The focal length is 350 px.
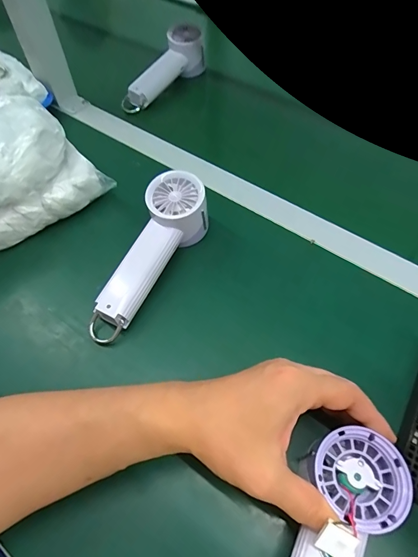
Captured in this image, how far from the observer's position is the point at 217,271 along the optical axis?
0.417 meters

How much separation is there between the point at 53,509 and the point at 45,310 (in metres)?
0.183

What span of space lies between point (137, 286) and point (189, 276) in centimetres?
7.2

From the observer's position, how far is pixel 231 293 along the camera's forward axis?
428 mm

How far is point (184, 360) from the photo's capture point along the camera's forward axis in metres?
0.406

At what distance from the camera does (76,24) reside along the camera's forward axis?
1206 mm

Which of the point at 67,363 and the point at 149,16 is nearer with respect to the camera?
the point at 67,363

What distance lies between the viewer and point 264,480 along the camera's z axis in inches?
8.46

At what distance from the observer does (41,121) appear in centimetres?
39.1

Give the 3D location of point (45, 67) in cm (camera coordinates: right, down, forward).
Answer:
(-24.1, -31.2, 52.4)

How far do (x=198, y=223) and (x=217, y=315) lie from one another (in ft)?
0.372

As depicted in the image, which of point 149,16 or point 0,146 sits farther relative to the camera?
point 149,16

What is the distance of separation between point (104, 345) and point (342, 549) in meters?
0.247

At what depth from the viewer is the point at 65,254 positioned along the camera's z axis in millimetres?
468

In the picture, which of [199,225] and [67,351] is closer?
[67,351]

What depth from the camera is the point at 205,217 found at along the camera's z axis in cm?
39.0

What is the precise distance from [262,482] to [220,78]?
843 mm

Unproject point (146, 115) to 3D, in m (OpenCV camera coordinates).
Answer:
(-0.102, -0.264, 0.575)

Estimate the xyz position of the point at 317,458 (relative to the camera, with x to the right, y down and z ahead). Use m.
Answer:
(0.076, 0.125, 0.247)

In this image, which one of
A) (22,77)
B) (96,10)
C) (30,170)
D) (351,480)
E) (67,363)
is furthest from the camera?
(96,10)

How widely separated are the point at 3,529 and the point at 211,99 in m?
0.894

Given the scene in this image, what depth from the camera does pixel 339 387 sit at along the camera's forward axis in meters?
0.245

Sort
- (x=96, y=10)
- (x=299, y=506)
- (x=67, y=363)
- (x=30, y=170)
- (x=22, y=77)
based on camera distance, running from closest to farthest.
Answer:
1. (x=299, y=506)
2. (x=67, y=363)
3. (x=30, y=170)
4. (x=22, y=77)
5. (x=96, y=10)
